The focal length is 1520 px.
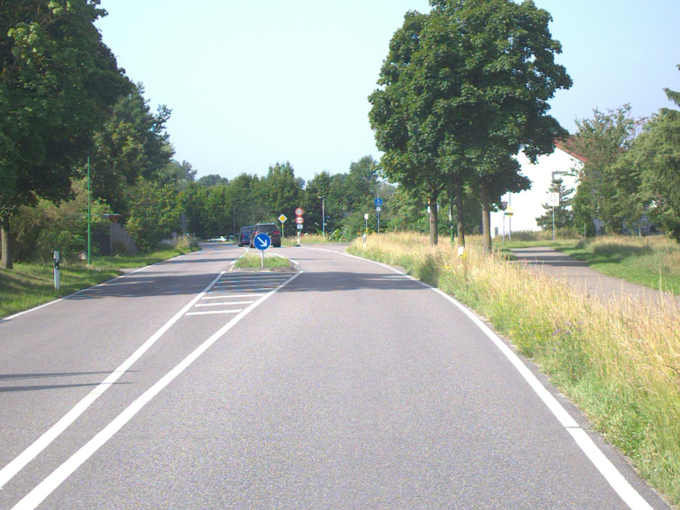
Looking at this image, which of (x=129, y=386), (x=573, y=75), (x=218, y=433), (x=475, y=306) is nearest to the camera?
(x=218, y=433)

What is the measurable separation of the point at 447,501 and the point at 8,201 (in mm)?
37019

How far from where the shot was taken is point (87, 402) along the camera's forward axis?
42.6 feet

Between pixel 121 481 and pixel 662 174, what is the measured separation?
70.0m

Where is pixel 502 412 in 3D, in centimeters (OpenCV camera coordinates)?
(135, 130, 1265)

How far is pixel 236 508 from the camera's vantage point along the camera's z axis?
8125 millimetres

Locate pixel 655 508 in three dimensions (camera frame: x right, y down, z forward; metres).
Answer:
(1.74, 1.39, 8.40)

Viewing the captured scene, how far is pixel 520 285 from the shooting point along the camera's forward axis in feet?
77.2

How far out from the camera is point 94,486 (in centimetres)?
868

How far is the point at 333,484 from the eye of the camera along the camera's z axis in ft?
29.3

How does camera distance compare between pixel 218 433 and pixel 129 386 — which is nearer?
pixel 218 433

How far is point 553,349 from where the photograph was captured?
17.1 metres

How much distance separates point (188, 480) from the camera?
9.03 meters

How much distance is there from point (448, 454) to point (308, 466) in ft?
3.57

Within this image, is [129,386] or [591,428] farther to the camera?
[129,386]

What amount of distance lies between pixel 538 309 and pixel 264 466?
1292 centimetres

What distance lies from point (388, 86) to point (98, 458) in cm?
4463

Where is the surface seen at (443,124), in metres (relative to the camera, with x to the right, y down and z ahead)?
(3.51, -4.39, 51.16)

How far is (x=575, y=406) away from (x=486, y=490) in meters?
4.38

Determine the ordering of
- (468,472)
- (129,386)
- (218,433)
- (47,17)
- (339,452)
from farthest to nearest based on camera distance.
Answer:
(47,17)
(129,386)
(218,433)
(339,452)
(468,472)

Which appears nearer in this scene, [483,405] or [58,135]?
[483,405]

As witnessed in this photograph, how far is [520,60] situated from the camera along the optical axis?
50355 mm

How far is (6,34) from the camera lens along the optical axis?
3548 cm
